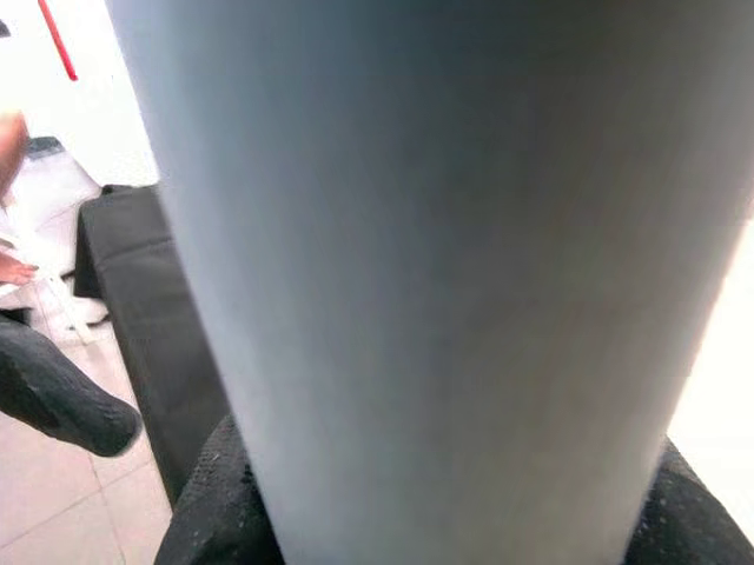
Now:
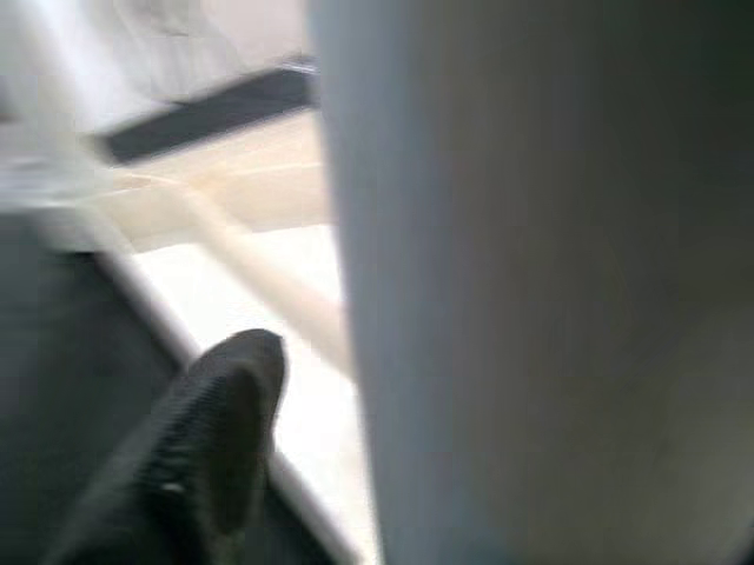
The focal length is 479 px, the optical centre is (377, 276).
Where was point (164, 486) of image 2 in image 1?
on the gripper
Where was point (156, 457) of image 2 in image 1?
on the gripper
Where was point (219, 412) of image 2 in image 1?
on the gripper
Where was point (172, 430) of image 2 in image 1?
on the gripper
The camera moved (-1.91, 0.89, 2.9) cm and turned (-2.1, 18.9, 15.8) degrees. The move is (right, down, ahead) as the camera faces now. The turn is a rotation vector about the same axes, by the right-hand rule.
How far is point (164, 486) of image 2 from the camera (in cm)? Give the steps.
Same point in image 1: it moves with the camera, so can't triangulate
Depth ≈ 5.8 cm
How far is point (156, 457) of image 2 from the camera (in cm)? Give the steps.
Same point in image 1: it moves with the camera, so can't triangulate
Depth ≈ 5.9 cm
